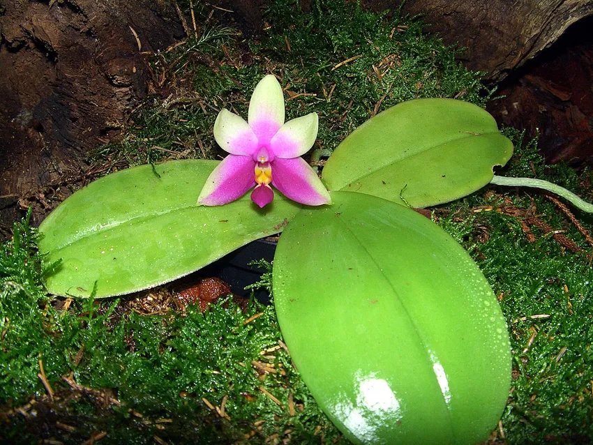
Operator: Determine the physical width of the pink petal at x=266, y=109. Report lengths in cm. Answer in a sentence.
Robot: Side to side, the width of the pink petal at x=266, y=109 is about 1.4 centimeters.
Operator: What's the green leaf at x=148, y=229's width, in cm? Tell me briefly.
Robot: The green leaf at x=148, y=229 is roughly 4.9 centimeters across.
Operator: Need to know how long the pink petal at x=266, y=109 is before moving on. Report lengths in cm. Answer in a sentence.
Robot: The object referred to as the pink petal at x=266, y=109 is roughly 2.8 centimeters long.
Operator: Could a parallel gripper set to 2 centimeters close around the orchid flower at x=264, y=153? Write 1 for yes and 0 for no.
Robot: 0
